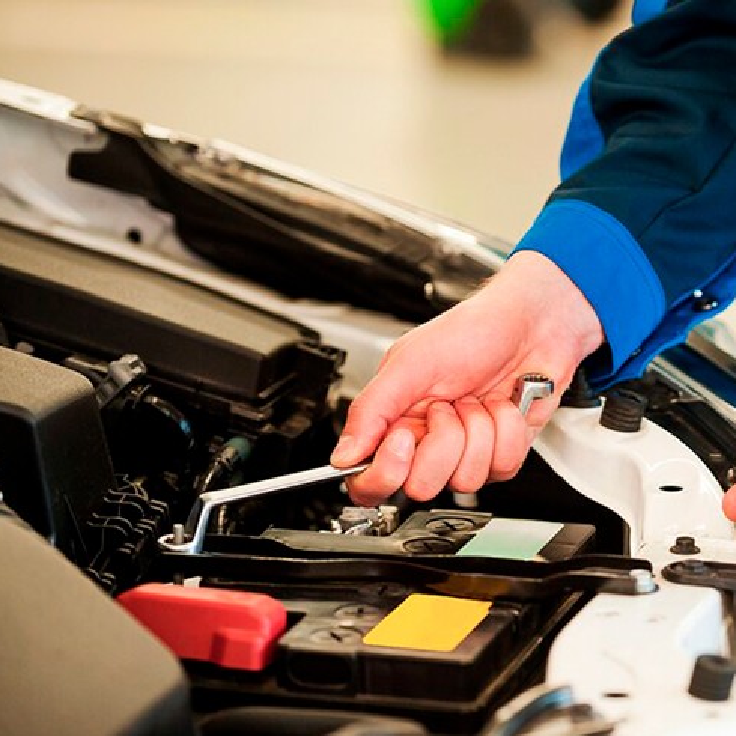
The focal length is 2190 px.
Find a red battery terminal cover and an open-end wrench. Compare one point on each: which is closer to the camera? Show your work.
Red battery terminal cover: pixel (211, 623), depth ≈ 90.4 cm
Open-end wrench: pixel (300, 479), depth ≈ 104.7 cm
Depths: 90.4 < 104.7
Answer: red battery terminal cover
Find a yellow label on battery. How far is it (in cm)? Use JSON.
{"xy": [428, 623], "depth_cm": 91.4}
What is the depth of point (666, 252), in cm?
120.8
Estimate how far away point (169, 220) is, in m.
1.397
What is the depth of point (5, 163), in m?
1.393
